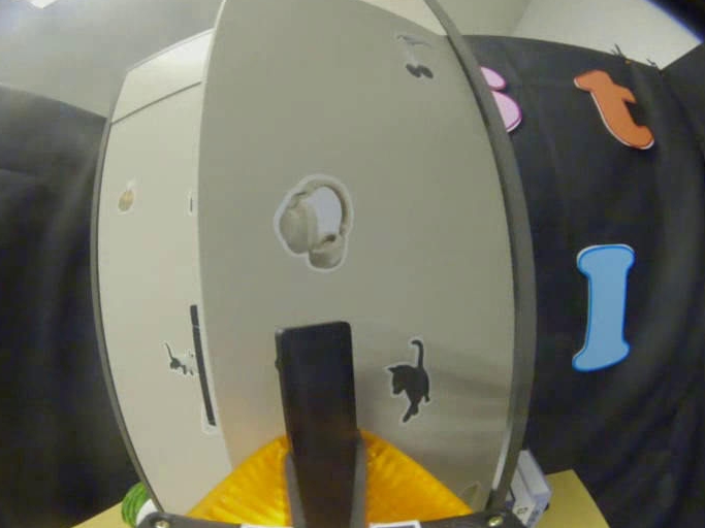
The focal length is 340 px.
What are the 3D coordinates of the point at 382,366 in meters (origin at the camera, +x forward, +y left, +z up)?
(0.144, -0.014, -0.053)

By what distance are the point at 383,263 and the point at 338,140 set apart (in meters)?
0.07

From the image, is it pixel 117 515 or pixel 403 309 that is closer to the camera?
pixel 403 309

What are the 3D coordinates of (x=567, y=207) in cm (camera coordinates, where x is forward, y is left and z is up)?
(55.5, -43.2, 14.1)

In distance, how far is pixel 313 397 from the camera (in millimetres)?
106

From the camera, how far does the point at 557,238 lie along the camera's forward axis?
56.3cm

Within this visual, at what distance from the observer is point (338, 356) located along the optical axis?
0.11 meters

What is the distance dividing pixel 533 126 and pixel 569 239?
0.929 ft

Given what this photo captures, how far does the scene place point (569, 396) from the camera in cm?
55.6

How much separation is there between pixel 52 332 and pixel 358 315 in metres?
0.76

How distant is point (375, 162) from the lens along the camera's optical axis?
0.505 feet

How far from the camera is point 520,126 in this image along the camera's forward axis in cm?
58.8

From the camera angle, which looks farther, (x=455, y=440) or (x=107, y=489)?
(x=107, y=489)

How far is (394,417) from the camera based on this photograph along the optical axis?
0.471ft

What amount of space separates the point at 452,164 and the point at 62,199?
2.843 ft

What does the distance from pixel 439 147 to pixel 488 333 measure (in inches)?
4.50

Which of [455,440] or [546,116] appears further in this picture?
[546,116]

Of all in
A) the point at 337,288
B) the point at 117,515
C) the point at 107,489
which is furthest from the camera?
the point at 107,489

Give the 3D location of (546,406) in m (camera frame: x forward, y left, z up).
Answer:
(0.575, -0.442, -0.340)

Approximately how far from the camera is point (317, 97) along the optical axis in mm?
147

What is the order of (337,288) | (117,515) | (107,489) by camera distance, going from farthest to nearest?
(107,489) > (117,515) > (337,288)

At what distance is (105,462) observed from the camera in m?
0.49

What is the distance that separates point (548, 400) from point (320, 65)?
0.77 m
